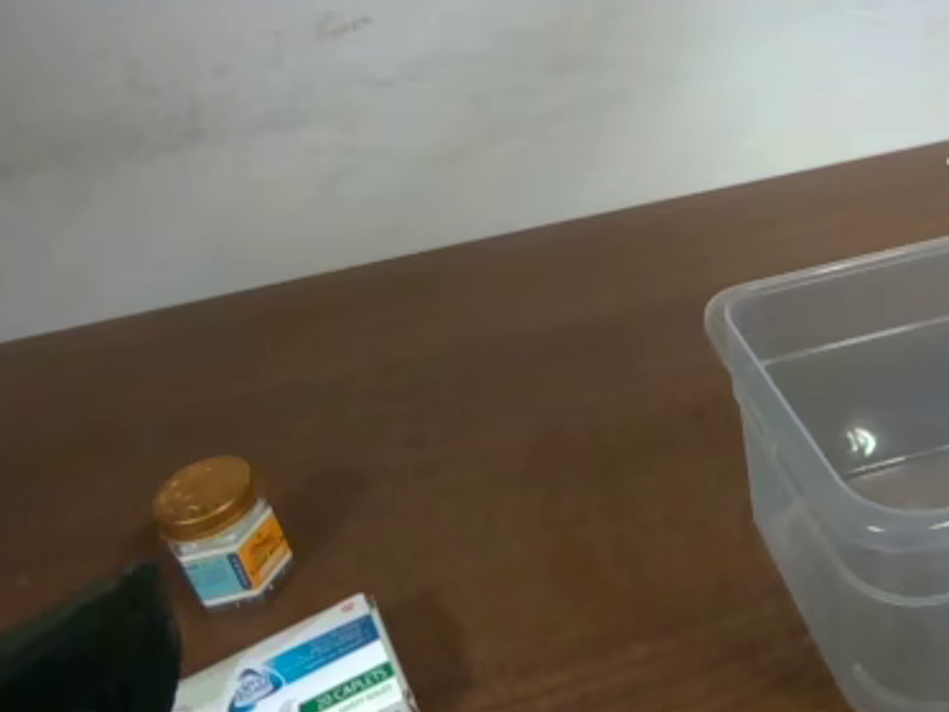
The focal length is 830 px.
### With x growing to the right, is centre_x minus the jar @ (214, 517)'s x greater than zero?
yes

### To make the centring error on the jar worse, should the camera be rotated right or left?
right

